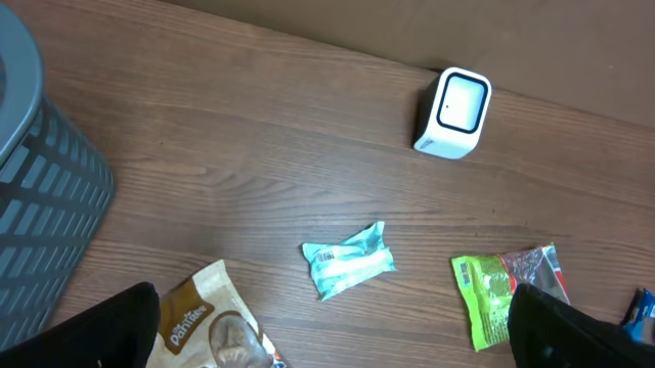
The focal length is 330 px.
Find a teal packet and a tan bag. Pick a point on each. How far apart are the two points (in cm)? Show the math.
Teal packet: pixel (349, 262), depth ≈ 49.0 cm
Tan bag: pixel (210, 335), depth ≈ 40.4 cm
Gap in the image plane ≈ 18.9 cm
Depth gap = 49.0 - 40.4 = 8.6 cm
Straight-line distance = sqrt(gap in the image plane^2 + depth gap^2) = sqrt(18.9^2 + 8.6^2) = 20.8 cm
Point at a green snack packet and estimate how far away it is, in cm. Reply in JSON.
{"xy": [489, 275], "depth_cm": 53.6}
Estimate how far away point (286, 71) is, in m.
0.545
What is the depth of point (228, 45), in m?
0.532
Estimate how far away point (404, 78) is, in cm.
59.0
